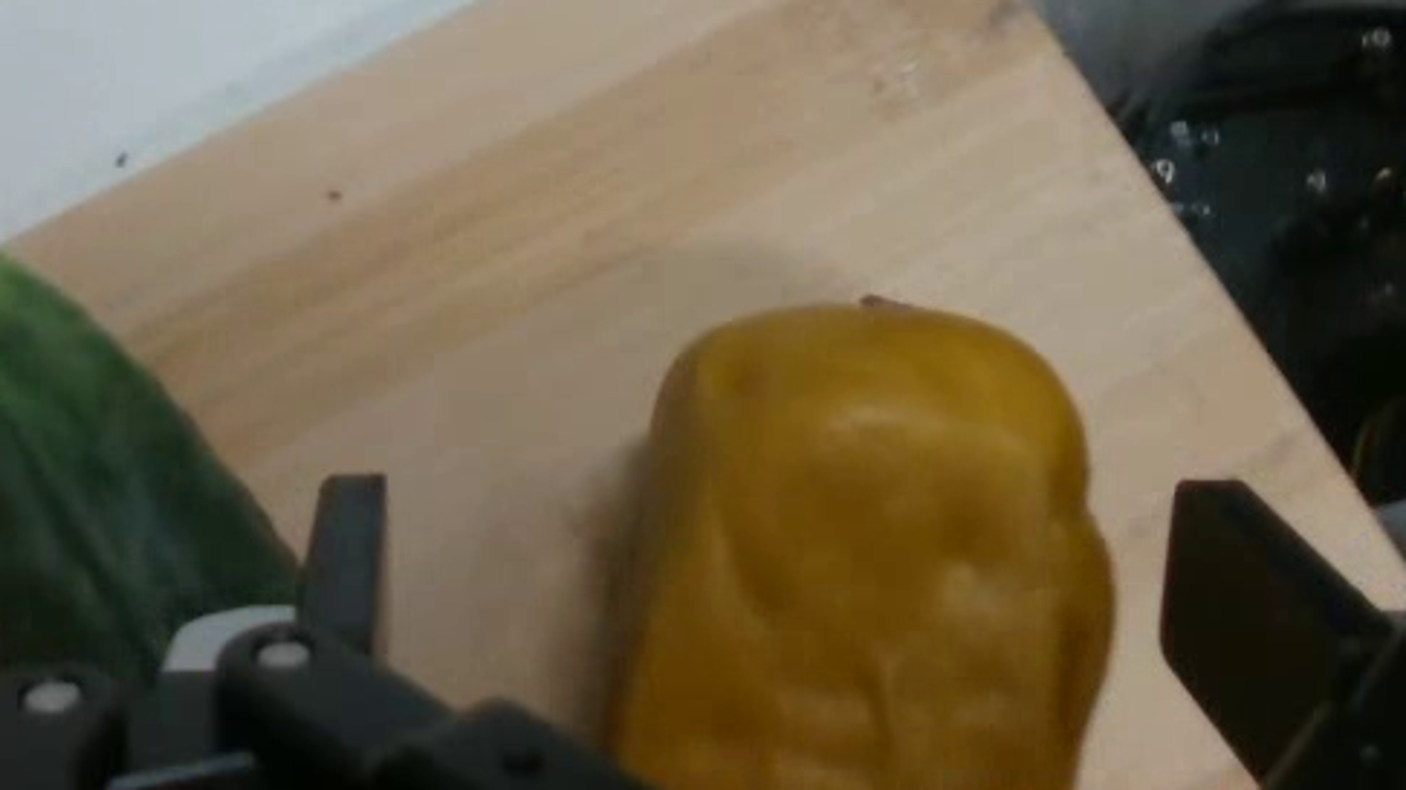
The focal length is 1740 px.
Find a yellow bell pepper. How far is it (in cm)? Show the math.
Pixel: (875, 562)
Edges: (638, 565), (1103, 544)
Span in pixels = sqrt((1103 - 638)**2 + (565 - 544)**2) = 465 px
True span ~ 5.2 cm
Distance = focal length * true span / span in pixels = 1740 * 5.2 / 465 = 19.5 cm
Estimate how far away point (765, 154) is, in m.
0.254
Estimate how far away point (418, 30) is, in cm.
25.8
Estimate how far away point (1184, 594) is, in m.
0.170
